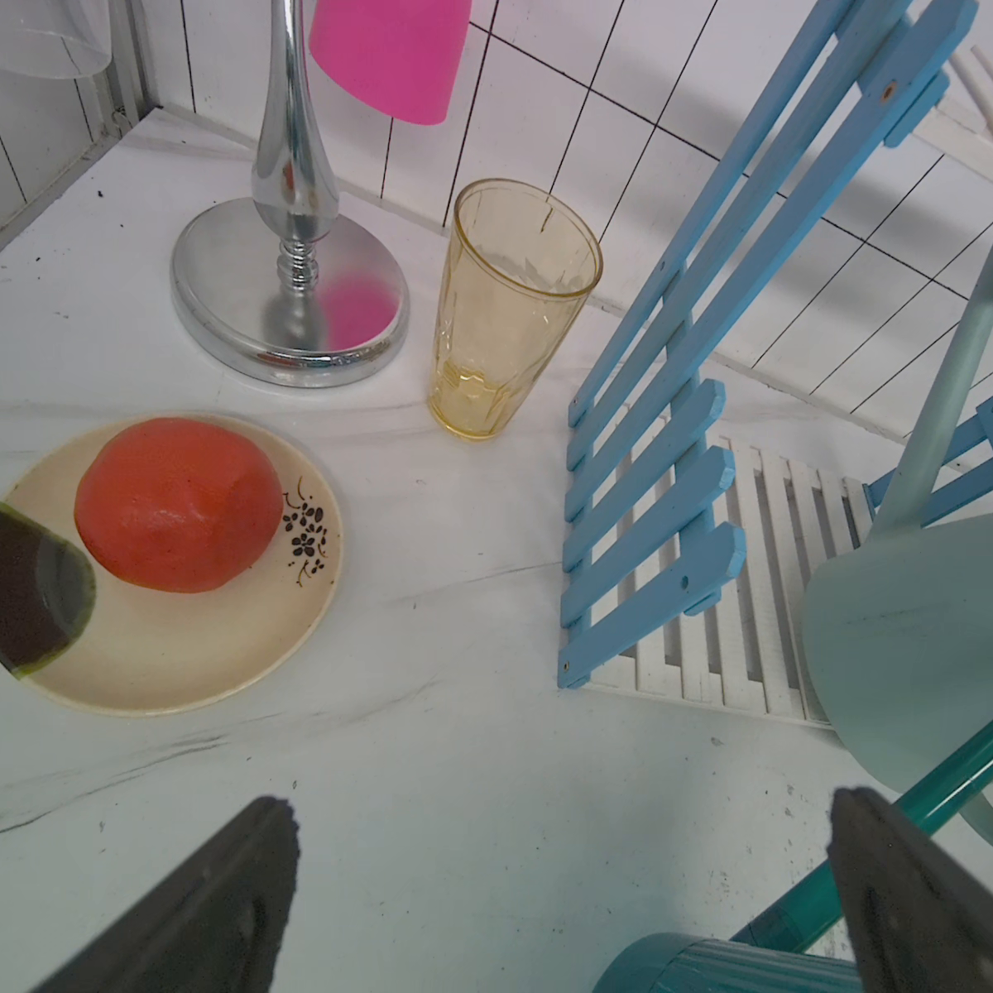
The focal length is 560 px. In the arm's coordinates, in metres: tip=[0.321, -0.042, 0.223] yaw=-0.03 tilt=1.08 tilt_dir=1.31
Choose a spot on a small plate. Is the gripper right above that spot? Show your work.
Small plate: at (116, 646)
Spot straight below the gripper: (358, 852)
Error right in the image: about -0.121 m
Error up in the image: about 0.074 m
Image right, in the arm's axes = (cos(yaw), sin(yaw)) = (cos(-0.03), sin(-0.03)) = (1.000, -0.030)
Image up, in the arm's axes = (-sin(yaw), cos(yaw)) = (0.030, 1.000)
Move = error right * image right + error up * image up = -0.121 * (1.000, -0.030) + 0.074 * (0.030, 1.000) = (-0.119, 0.078) m
Goal = tip + move = (0.321, -0.042) + (-0.119, 0.078) = (0.202, 0.036) m
Length of the move = sqrt((-0.119)^2 + 0.078^2) = 0.142 m
Lined up (within 0.02 m)? 0.142 >= 0.02, so no
